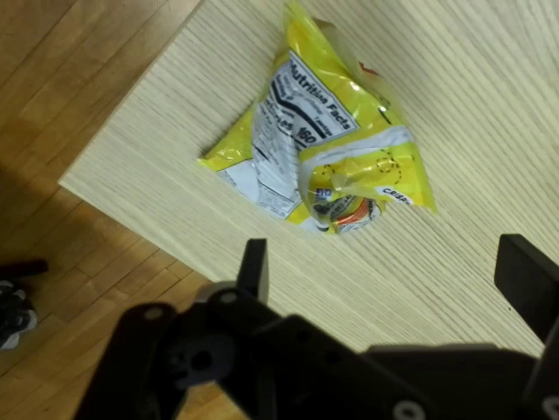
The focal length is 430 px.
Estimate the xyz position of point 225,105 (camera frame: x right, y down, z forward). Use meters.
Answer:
(-0.034, -0.065, 0.270)

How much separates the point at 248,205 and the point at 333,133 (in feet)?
0.431

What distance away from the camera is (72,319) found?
138.7 centimetres

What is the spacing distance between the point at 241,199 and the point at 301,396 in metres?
0.225

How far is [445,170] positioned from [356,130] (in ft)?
0.429

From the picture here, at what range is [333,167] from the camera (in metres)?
0.209

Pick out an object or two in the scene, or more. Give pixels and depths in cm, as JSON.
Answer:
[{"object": "bench", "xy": [508, 146], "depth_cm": 27.8}]

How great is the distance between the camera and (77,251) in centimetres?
124.2

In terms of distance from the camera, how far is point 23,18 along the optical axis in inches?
36.39

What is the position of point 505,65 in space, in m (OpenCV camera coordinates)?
(0.136, -0.087, 0.250)

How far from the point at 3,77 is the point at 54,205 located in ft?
1.085

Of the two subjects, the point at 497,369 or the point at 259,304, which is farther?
the point at 259,304

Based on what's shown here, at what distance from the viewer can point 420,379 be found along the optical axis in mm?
87

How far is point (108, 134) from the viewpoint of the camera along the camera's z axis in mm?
282

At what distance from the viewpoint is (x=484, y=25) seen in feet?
0.782

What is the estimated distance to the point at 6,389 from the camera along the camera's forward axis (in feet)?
5.151

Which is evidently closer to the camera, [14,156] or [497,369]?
[497,369]

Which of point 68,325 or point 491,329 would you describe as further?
point 68,325
